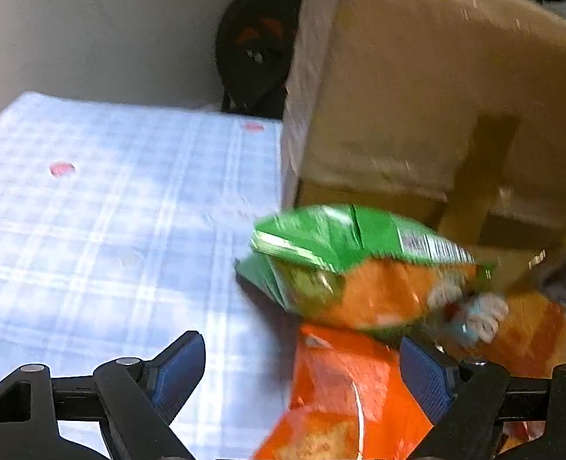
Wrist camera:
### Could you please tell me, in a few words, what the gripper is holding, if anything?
Not holding anything

### closer to camera: the tall cardboard box near column 473, row 88 or the blue-and-white checked cloth near column 47, row 222?
the tall cardboard box

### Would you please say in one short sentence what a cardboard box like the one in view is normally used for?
It is normally used for storing or shipping things.

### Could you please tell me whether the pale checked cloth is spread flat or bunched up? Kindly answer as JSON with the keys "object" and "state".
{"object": "pale checked cloth", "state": "spread flat"}

